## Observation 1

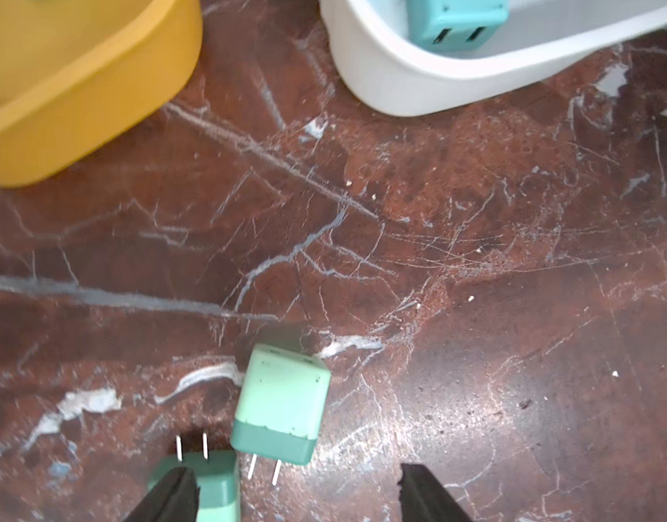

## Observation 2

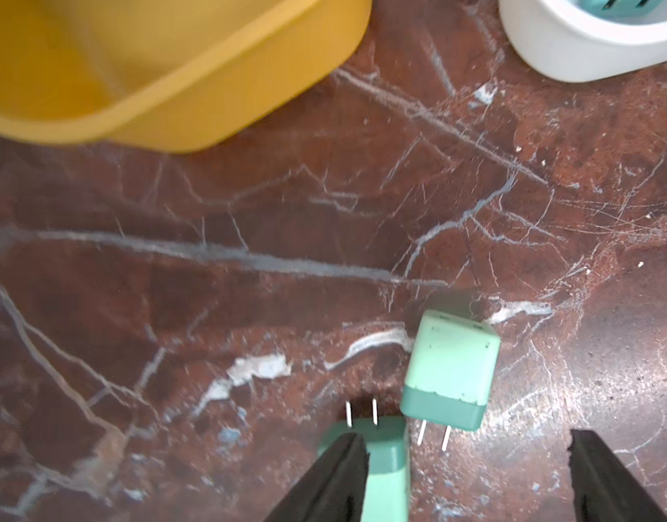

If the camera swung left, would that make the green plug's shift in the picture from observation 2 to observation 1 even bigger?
no
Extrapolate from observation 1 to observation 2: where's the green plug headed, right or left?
right
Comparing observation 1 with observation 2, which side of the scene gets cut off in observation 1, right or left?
left
